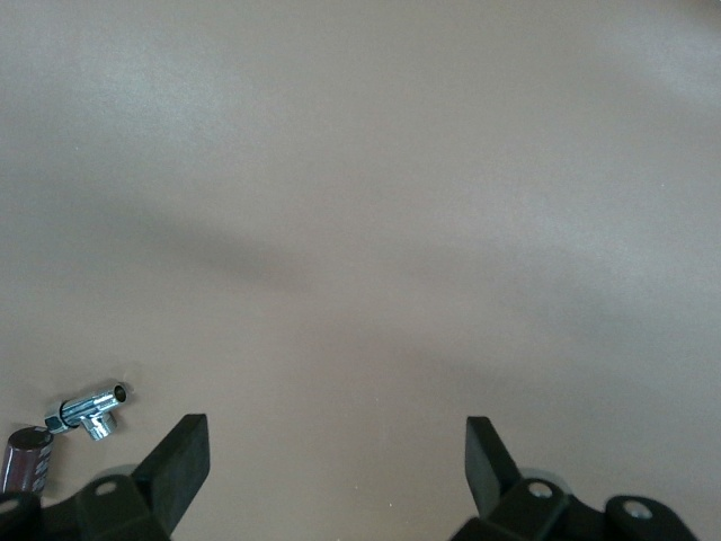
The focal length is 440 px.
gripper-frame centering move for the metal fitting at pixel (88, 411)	left 21cm, down 6cm
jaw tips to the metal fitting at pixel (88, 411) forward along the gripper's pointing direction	17cm
